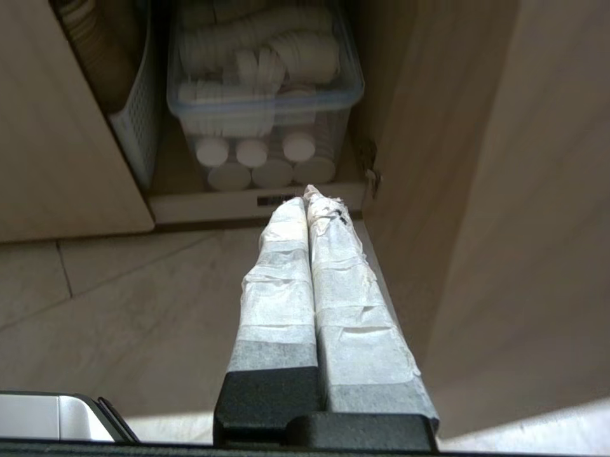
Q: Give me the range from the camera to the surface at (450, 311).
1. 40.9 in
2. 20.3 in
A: 2.
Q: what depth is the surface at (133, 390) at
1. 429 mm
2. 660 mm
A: 2.
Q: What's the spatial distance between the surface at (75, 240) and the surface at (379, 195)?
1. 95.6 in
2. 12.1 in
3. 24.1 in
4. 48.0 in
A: 3.
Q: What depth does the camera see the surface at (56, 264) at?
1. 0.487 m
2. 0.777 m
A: 2.
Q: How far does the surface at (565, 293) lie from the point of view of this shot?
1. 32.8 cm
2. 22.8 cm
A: 1.
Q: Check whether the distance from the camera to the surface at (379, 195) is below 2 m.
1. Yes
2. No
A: 1.
